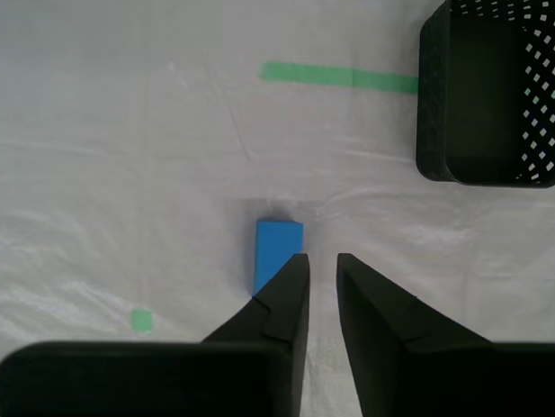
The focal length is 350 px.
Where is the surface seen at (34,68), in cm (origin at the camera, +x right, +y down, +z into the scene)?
(-21.5, -12.4, 31.8)

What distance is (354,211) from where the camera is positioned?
365mm

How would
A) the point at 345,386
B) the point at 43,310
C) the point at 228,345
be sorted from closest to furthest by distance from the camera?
the point at 228,345 → the point at 43,310 → the point at 345,386

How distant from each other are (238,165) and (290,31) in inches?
5.49

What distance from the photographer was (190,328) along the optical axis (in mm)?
345

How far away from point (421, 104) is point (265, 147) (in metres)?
0.169

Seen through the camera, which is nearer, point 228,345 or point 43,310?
point 228,345

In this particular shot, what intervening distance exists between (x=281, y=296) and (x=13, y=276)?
346 mm

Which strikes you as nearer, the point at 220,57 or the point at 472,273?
the point at 220,57

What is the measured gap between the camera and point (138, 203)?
332mm

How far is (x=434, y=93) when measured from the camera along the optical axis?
1.101 ft

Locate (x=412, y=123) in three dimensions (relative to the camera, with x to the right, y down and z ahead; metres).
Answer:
(0.143, -0.090, 0.371)

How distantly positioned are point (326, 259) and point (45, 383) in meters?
0.337

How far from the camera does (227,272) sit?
349mm

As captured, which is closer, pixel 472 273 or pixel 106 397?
pixel 106 397

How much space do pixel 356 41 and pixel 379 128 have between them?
8.9cm

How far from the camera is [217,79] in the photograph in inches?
13.26

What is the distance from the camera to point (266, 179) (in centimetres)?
34.9

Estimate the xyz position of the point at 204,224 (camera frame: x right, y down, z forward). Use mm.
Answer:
(-70, 16, 343)

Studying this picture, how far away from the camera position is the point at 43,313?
0.326m

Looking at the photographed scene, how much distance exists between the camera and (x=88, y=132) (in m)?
0.324

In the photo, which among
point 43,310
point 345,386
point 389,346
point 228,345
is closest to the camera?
point 228,345

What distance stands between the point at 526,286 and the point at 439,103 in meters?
0.243
